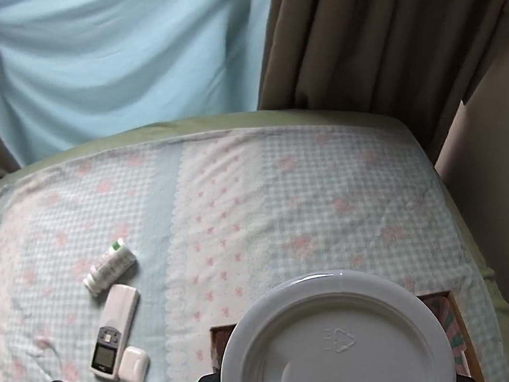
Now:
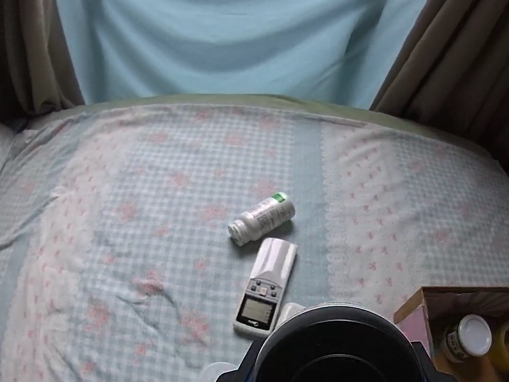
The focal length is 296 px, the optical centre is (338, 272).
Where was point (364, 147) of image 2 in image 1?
[224, 158]
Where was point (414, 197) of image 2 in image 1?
[272, 202]
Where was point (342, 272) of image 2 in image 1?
[178, 308]
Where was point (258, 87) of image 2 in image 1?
[153, 114]
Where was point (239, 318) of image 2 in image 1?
[93, 364]
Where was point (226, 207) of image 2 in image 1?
[90, 259]
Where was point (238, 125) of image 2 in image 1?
[110, 169]
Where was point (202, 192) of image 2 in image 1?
[75, 249]
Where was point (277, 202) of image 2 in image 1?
[114, 251]
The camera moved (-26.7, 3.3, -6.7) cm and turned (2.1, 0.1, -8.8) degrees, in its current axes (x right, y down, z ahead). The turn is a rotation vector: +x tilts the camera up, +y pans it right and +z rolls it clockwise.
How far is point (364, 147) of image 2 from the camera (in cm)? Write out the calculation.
Same point in image 1: (224, 158)
Lens distortion: too large to triangulate
Depth: about 64.2 cm
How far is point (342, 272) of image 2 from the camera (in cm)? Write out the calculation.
Same point in image 1: (178, 308)
Lens distortion: too large to triangulate
Depth: about 48.0 cm
